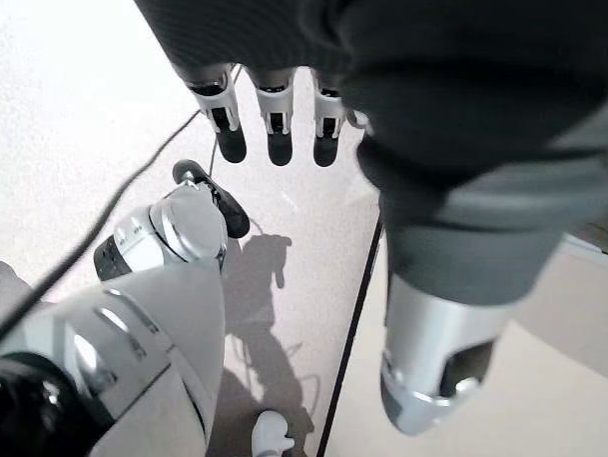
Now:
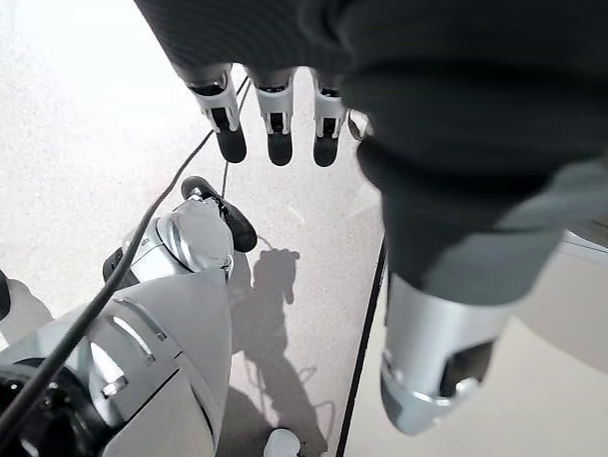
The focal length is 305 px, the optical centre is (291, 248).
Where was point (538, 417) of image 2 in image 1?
[516, 405]
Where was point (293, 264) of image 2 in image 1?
[284, 250]
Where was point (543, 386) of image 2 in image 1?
[523, 376]
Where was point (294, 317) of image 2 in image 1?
[284, 303]
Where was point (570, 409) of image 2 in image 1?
[547, 398]
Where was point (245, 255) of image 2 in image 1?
[237, 241]
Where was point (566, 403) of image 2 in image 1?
[544, 392]
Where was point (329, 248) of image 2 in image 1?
[322, 236]
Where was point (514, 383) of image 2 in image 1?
[495, 372]
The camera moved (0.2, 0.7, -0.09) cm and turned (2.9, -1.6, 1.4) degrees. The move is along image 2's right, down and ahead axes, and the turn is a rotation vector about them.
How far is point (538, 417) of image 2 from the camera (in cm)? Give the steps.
Match in image 1: (516, 405)
Lens distortion: small
With the camera's turn undone = (516, 405) rotated by (-2.9, 1.6, -1.4) degrees = (540, 423)
Disparity in y = 423 - 417 = 6 px, too small to triangulate
Depth ≈ 41.3 cm
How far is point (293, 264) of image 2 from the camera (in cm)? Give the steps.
Match in image 1: (284, 250)
Lens distortion: small
With the camera's turn undone = (284, 250) rotated by (-2.9, 1.6, -1.4) degrees = (293, 266)
Disparity in y = 266 - 264 = 2 px, too small to triangulate
Depth ≈ 78.2 cm
